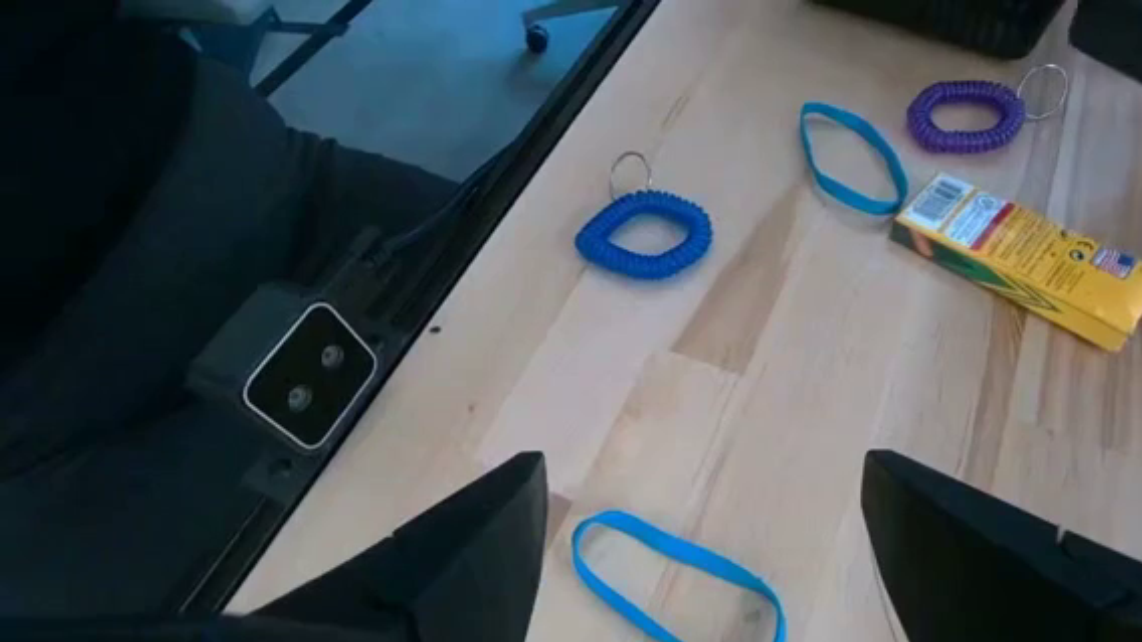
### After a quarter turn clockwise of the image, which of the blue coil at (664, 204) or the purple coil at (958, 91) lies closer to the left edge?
the blue coil

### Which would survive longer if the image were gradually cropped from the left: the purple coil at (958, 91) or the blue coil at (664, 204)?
the purple coil

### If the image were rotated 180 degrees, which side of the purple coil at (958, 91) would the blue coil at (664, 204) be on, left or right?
right

